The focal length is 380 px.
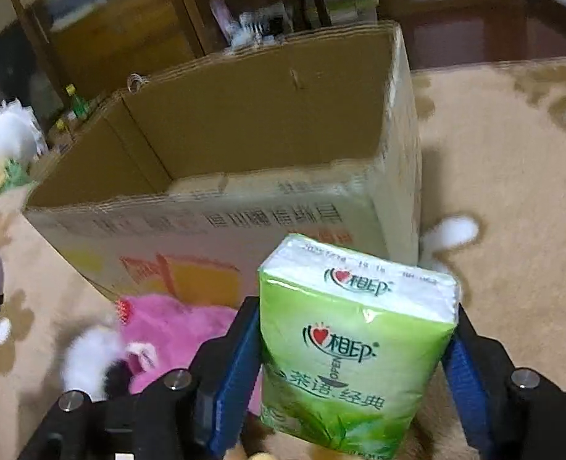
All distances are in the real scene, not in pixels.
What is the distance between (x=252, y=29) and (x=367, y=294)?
131.4 centimetres

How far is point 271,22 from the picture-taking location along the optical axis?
1.24 m

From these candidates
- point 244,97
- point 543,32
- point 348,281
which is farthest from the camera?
point 543,32

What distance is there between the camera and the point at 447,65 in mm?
1242

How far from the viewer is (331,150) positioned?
0.29m

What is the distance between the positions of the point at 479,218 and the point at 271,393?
0.17m

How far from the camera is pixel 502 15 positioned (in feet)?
4.72

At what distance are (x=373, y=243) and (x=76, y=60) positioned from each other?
5.525 feet

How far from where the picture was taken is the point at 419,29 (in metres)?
1.52

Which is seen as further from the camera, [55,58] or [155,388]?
[55,58]

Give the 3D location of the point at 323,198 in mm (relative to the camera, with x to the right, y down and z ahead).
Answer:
(13, -10, 126)

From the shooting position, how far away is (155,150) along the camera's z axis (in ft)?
1.12

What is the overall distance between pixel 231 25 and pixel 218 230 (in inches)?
52.99

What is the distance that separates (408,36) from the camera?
58.68 inches

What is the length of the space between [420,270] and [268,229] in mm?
64

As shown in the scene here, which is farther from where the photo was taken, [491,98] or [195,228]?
[491,98]

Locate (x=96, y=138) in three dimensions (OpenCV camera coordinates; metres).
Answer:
(-0.157, -0.071, 0.283)

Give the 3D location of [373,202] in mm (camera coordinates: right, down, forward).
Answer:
(31, -9, 126)

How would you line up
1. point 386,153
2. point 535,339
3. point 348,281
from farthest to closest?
point 535,339 > point 386,153 > point 348,281

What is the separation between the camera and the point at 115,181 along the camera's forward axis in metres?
0.30

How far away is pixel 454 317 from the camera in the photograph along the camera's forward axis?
8.7cm

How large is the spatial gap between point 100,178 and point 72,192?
0.03 metres

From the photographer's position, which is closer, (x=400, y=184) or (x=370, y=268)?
(x=370, y=268)
